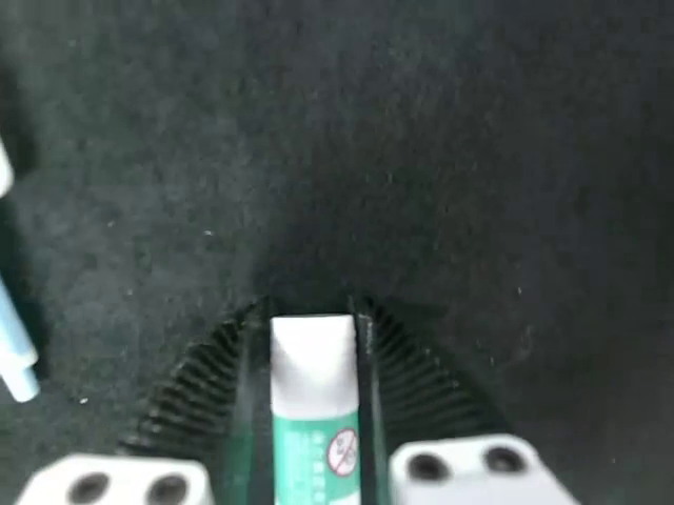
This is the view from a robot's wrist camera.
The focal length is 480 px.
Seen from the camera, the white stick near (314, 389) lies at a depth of 11.6 cm.
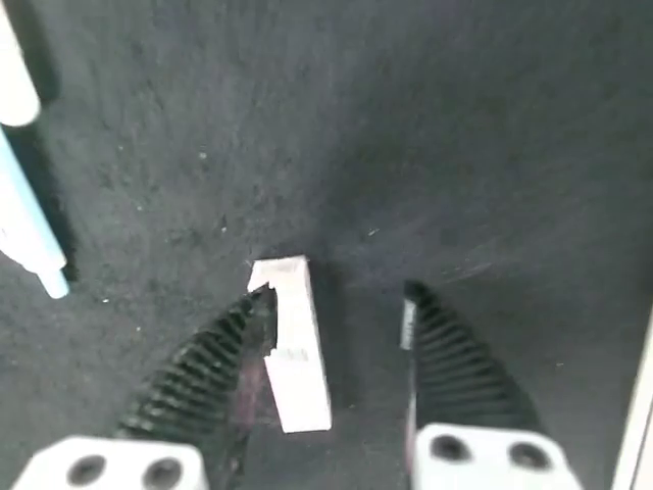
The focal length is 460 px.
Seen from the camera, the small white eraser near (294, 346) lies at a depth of 13.9 cm.
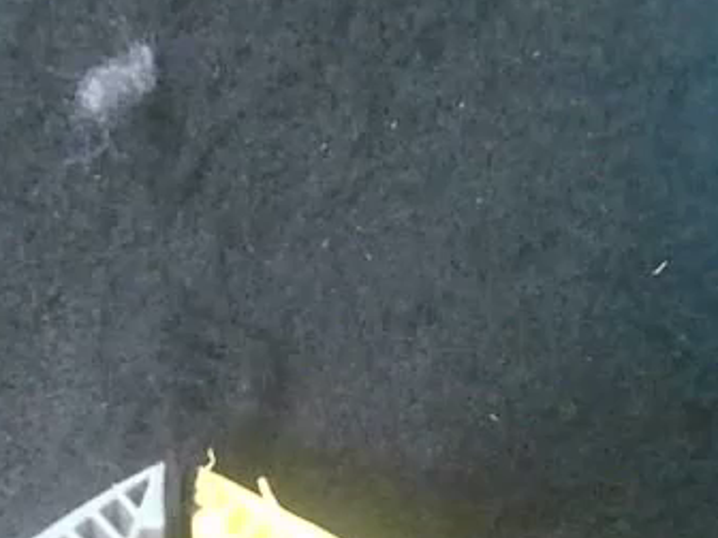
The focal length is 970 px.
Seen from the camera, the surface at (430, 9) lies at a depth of 14.8 cm.
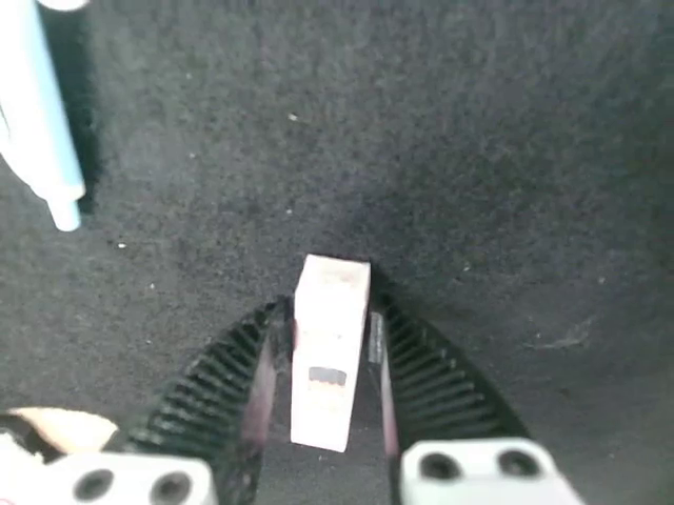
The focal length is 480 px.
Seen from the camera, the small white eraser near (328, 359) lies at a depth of 12.0 cm.
